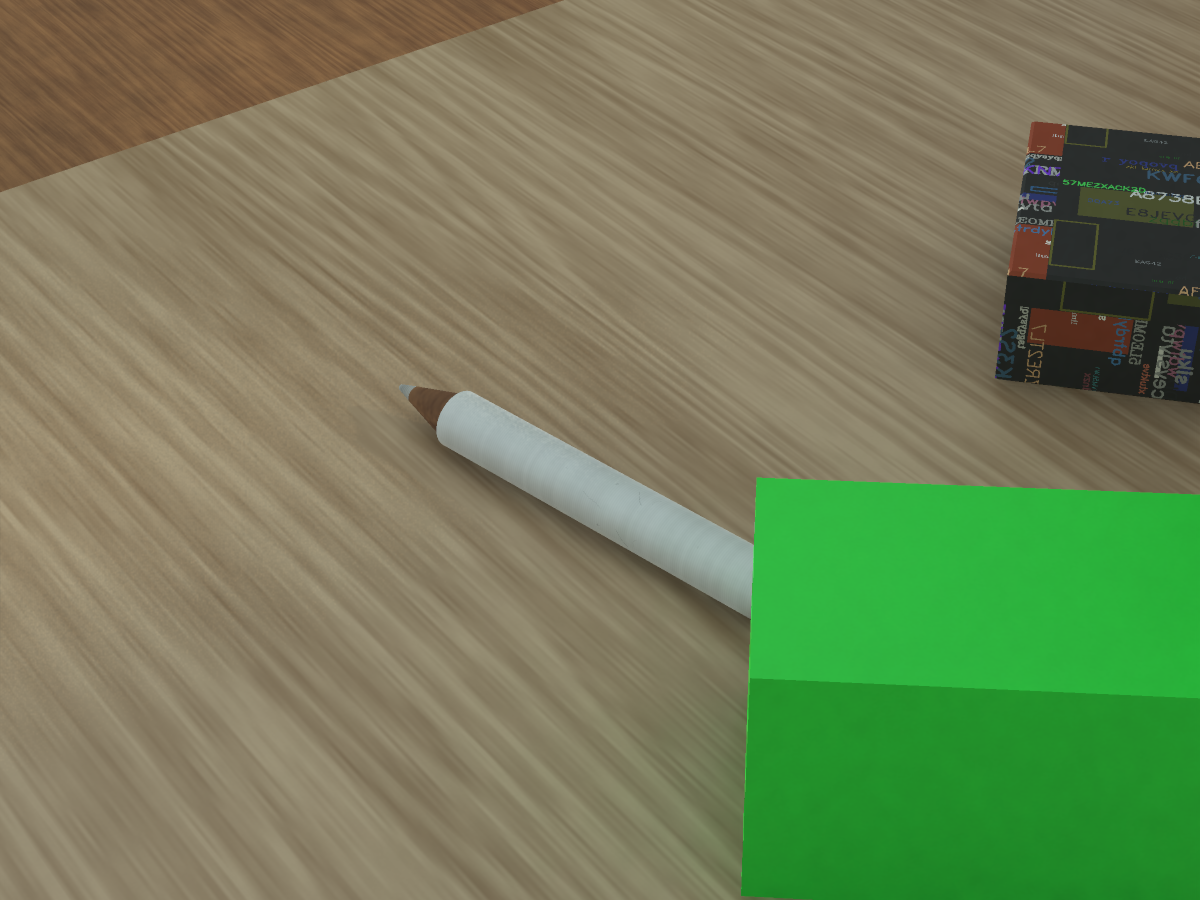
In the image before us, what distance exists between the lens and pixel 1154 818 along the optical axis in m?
0.357

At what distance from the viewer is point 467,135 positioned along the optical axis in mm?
590

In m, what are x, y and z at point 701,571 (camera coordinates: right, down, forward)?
(0.020, 0.024, 0.432)

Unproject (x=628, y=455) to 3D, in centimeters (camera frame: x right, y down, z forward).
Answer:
(0.6, 0.1, 47.6)

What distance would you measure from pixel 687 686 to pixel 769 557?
2.29 inches

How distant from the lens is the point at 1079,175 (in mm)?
511

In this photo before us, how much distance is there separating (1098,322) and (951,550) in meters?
0.131

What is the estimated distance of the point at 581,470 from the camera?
1.481 ft

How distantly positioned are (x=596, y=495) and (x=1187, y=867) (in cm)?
14.3

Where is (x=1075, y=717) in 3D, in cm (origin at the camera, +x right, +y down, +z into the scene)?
(7.6, 4.3, 34.5)

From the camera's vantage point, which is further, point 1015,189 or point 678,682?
point 1015,189

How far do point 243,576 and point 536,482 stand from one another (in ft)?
0.209

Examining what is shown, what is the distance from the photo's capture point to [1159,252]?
1.589 feet

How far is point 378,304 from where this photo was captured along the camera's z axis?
0.525m

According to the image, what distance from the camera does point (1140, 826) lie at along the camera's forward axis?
359mm

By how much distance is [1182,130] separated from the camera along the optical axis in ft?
1.927

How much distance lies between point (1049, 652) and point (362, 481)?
0.575ft

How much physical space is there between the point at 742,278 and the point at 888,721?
0.665ft

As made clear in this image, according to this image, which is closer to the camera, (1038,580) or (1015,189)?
(1038,580)

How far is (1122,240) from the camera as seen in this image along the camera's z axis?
0.489 metres

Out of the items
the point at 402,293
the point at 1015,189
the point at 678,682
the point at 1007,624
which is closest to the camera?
the point at 1007,624

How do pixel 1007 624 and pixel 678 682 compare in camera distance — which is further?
pixel 678 682

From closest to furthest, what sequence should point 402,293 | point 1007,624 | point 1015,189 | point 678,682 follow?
point 1007,624
point 678,682
point 402,293
point 1015,189
